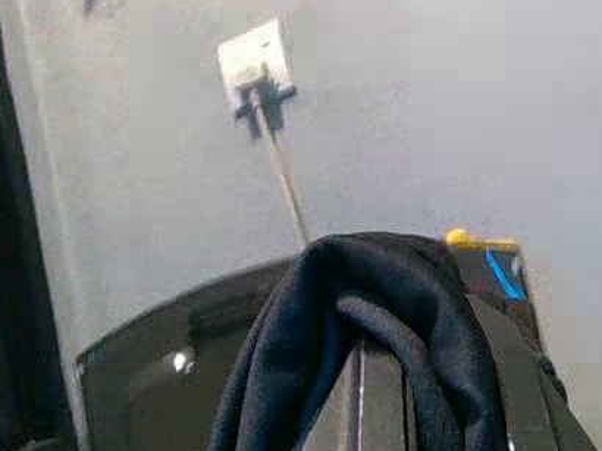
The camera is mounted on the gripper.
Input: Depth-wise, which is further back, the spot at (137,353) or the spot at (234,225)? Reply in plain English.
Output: The spot at (234,225), it's more distant.
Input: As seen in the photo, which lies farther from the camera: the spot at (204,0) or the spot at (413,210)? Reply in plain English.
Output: The spot at (204,0) is deeper.
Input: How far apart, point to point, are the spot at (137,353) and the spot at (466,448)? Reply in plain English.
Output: Approximately 52.5 cm.
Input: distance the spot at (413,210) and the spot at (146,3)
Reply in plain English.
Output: I get 45.5 cm.
